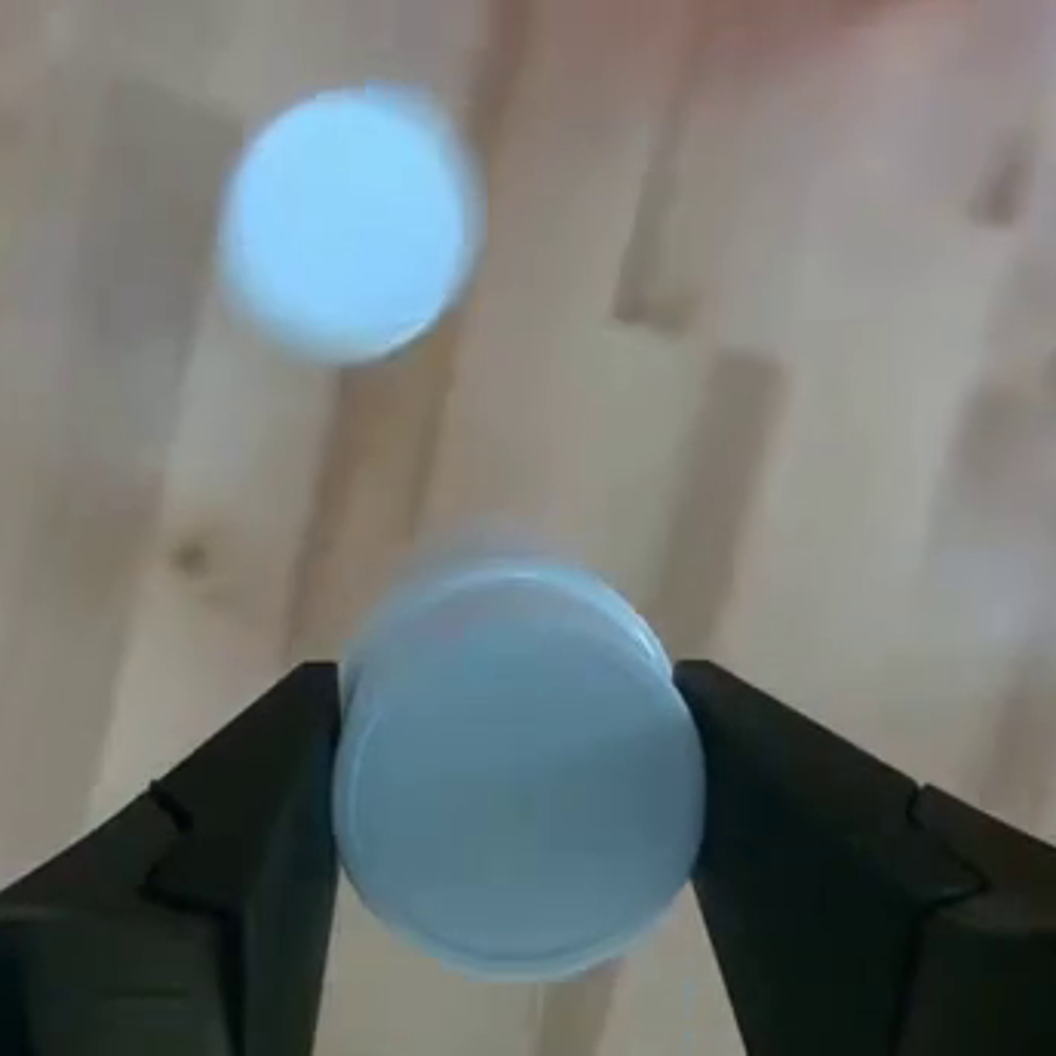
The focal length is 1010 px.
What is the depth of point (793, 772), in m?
0.079
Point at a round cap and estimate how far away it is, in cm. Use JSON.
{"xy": [354, 194], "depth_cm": 14.3}
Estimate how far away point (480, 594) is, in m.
0.095
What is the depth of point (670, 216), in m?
0.219
